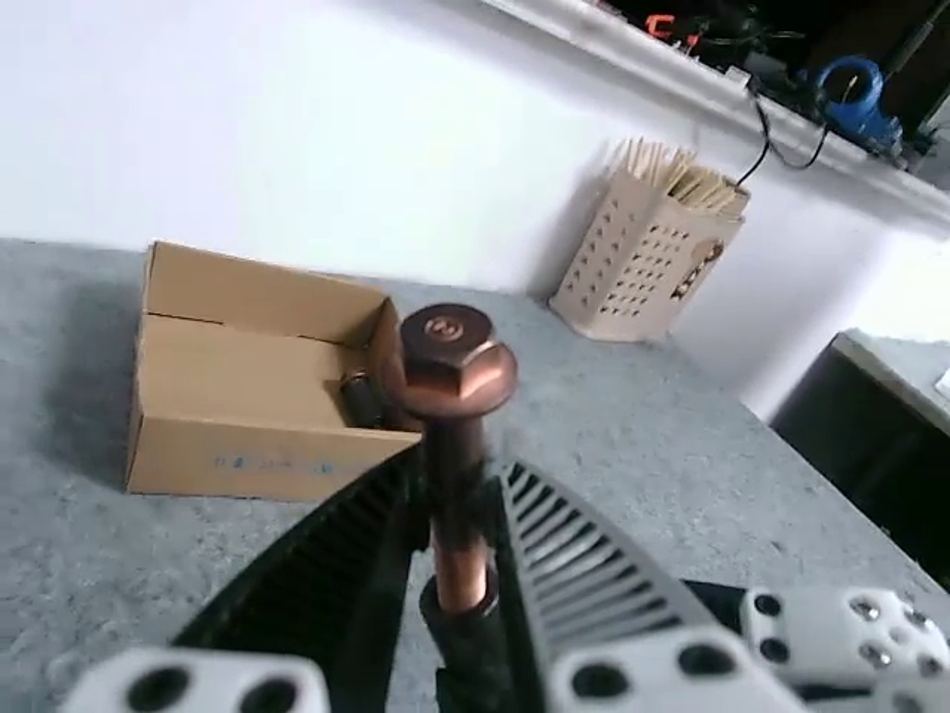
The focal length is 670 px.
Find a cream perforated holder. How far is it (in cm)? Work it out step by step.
Position in the image: (646, 268)
Edges: (590, 226), (700, 282)
Apparent size = sqrt((700 - 590)**2 + (282 - 226)**2) = 123 px
True size ~ 12.4 cm
Distance from the camera = focal length * true size / apparent size = 670 * 12.4 / 123 = 67.5 cm
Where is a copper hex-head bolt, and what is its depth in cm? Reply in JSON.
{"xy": [456, 349], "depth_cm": 10.1}
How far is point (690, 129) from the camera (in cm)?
63.6
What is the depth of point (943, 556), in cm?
91.4
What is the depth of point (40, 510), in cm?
28.1
